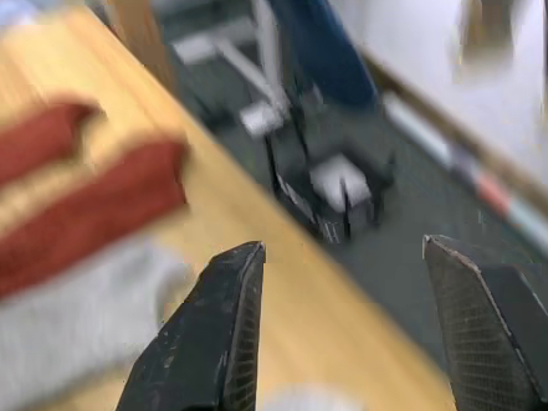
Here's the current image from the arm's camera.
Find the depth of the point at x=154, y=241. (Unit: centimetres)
about 36.8 cm
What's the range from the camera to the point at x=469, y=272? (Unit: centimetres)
about 7.8 cm
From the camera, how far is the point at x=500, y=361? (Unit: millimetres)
about 66 mm
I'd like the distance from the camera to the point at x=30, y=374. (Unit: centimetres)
about 30.9 cm
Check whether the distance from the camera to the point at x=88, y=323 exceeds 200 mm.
yes
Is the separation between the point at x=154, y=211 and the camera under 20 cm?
no
